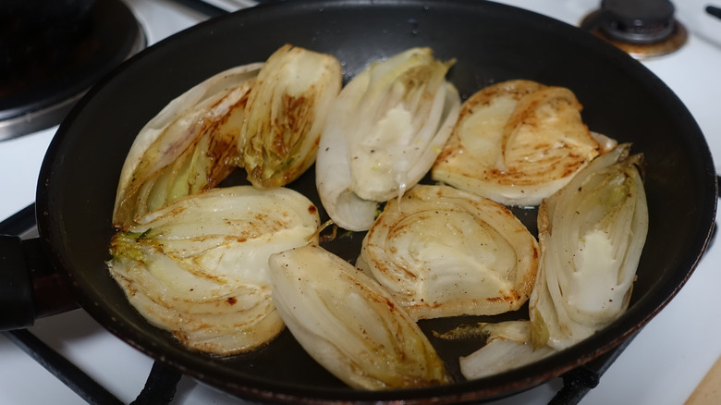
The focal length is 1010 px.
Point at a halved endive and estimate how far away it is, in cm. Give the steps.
Location: (212, 263)
Opposite edges: (132, 304), (317, 214)
Size in pixels = √((317 − 132)² + (304 − 214)²) = 206 px
Real size ≈ 8.9 cm
Distance = focal length × real size / size in pixels = 1010 × 8.9 / 206 = 43.6 cm
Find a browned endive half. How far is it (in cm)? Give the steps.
Location: (518, 142)
Opposite edges: (434, 165), (612, 141)
Size in pixels = √((612 − 434)² + (165 − 141)²) = 180 px
Real size ≈ 8.7 cm
Distance = focal length × real size / size in pixels = 1010 × 8.7 / 180 = 48.8 cm
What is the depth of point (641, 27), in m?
0.57
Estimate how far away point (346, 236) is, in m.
0.47
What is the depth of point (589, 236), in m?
0.44
